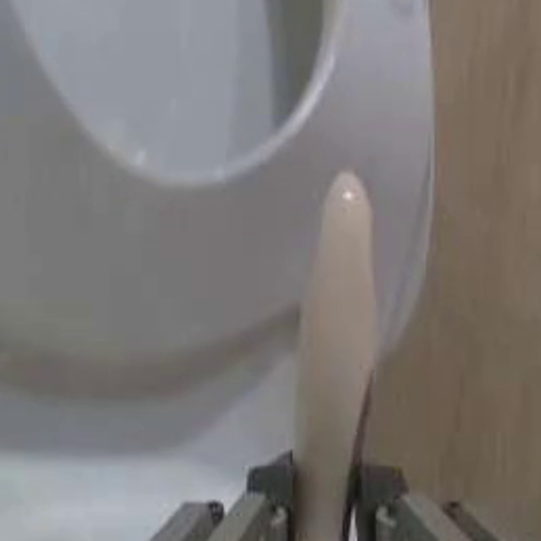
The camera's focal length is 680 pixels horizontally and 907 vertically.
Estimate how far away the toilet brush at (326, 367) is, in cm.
20.1
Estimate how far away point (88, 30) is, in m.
0.37
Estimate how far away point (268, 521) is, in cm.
16.1
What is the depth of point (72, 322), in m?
0.30
